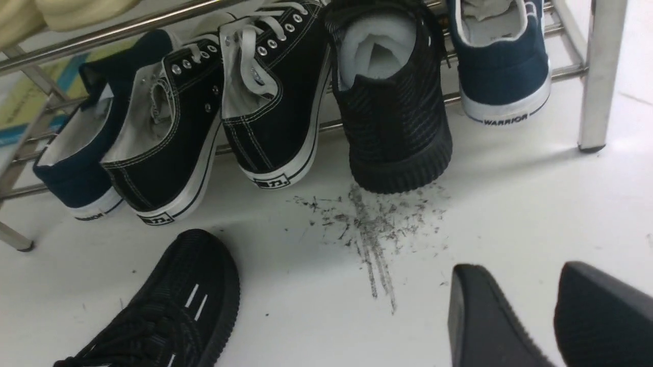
The camera sees point (496, 210) at a depth of 42.1 cm.
The camera sees point (264, 278) at a depth of 45.9 cm.
The camera sees point (487, 50) at a depth of 33.0 cm.
The camera sees point (186, 88) at a depth of 43.4 cm.
The camera sees point (454, 75) at a depth of 54.6 cm.
The camera sees point (519, 42) at a depth of 32.3 cm.
